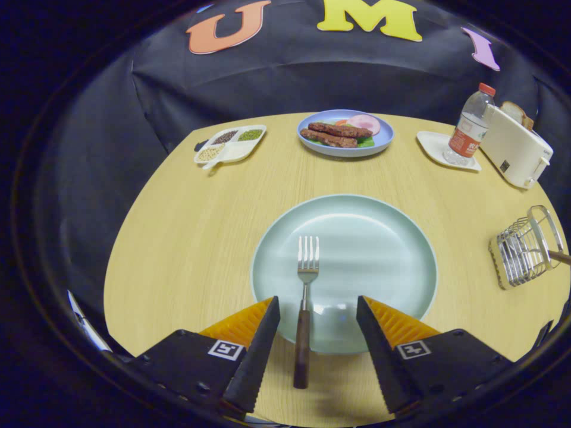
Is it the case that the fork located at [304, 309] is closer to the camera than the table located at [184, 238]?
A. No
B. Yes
B. Yes
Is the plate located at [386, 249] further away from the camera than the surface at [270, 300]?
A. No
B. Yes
B. Yes
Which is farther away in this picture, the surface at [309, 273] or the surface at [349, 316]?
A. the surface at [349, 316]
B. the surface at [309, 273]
B. the surface at [309, 273]
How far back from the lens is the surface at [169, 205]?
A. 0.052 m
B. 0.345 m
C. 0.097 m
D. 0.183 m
B. 0.345 m
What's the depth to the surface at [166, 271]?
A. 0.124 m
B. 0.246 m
B. 0.246 m
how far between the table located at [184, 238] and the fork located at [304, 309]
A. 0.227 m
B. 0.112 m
A. 0.227 m
